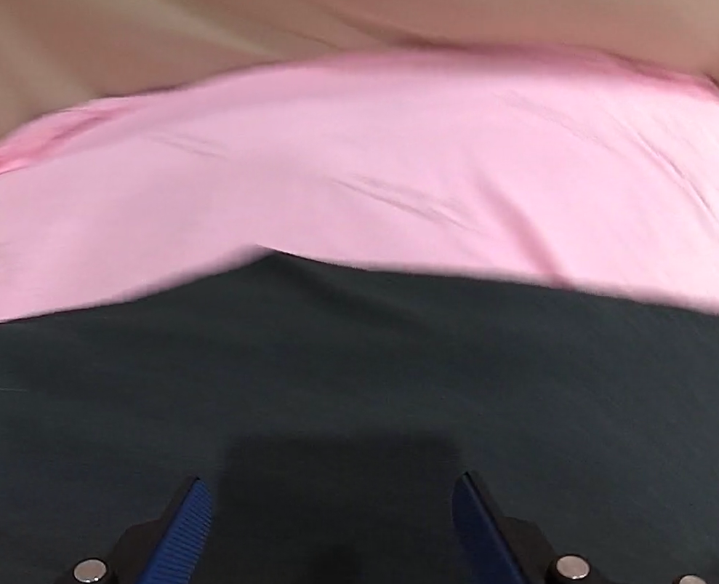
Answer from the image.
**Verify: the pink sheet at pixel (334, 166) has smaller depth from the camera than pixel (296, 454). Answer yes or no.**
No

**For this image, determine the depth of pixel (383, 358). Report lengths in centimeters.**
~18.8 centimeters

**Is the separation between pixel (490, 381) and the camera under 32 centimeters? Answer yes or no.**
Yes

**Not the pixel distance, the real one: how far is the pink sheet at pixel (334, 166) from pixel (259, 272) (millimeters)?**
~136 millimeters

